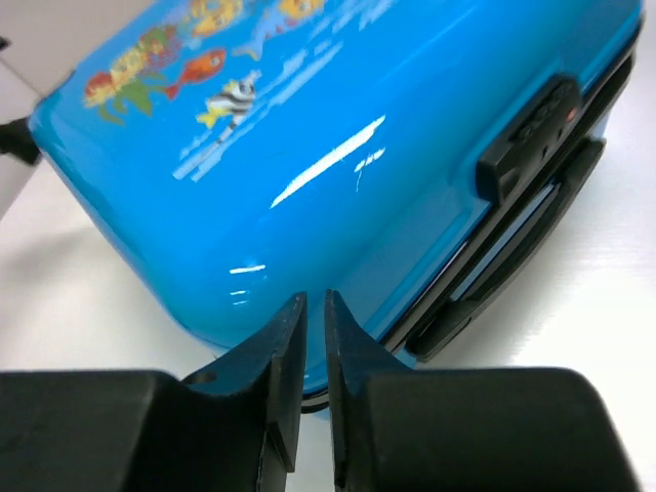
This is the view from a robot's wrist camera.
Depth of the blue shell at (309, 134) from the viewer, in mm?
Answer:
Around 201 mm.
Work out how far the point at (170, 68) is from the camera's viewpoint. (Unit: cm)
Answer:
About 28.0 cm.
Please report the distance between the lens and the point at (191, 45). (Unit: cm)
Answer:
Roughly 28.8 cm.
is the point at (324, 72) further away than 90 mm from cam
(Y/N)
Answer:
Y
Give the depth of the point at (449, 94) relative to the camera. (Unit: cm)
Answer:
Around 20.2 cm.
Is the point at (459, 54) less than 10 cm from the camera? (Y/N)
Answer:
N
